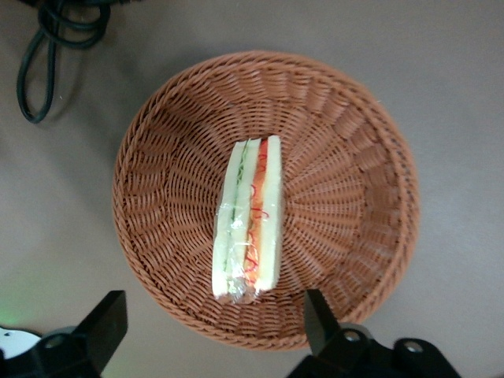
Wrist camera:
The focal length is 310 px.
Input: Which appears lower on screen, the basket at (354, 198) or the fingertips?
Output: the fingertips
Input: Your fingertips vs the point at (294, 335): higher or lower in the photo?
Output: higher
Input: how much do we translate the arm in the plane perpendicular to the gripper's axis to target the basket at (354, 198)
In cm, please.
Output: right: 11.6 cm; up: 2.2 cm
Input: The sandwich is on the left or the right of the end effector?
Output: right
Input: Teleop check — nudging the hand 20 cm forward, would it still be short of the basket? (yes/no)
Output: no
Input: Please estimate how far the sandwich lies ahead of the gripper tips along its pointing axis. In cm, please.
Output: 9.0 cm
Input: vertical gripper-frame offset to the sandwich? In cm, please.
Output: up: 1.8 cm
